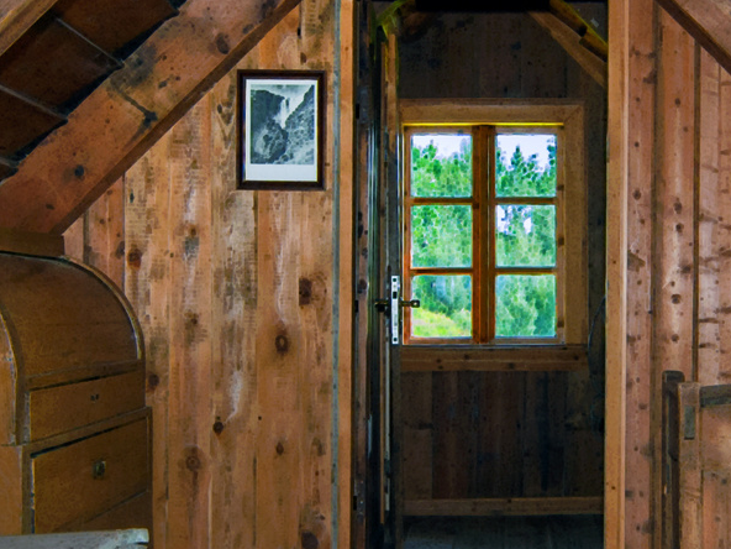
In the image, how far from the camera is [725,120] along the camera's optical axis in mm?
3241

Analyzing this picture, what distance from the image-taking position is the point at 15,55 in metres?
2.77

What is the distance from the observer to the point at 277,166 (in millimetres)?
3385

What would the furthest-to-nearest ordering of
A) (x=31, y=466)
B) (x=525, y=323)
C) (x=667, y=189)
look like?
1. (x=525, y=323)
2. (x=667, y=189)
3. (x=31, y=466)

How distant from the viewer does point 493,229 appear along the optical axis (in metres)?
5.65

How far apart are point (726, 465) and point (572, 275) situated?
2653 millimetres

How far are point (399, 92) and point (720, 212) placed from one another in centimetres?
270

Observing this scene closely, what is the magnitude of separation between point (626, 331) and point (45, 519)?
168 cm

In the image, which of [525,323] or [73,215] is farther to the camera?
[525,323]

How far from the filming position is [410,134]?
5.77m

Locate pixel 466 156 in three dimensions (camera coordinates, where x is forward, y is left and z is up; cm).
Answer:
(572, -52, 60)

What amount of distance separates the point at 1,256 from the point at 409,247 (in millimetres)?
3118

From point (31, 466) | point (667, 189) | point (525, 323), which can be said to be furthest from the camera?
point (525, 323)

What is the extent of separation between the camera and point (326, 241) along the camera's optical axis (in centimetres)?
338

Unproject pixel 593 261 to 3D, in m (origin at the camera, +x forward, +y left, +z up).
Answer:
(5.45, -1.12, 0.06)

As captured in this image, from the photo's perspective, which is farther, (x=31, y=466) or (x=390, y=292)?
(x=390, y=292)

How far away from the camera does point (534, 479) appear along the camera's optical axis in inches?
213

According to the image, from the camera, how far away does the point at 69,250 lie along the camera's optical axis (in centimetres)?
342

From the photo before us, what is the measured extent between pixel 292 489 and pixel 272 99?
3.79 feet

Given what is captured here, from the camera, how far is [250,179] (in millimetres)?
3390

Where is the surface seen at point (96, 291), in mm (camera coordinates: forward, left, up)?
(3179, 728, -48)

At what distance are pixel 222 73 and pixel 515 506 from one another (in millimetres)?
2867

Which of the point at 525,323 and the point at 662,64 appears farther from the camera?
the point at 525,323
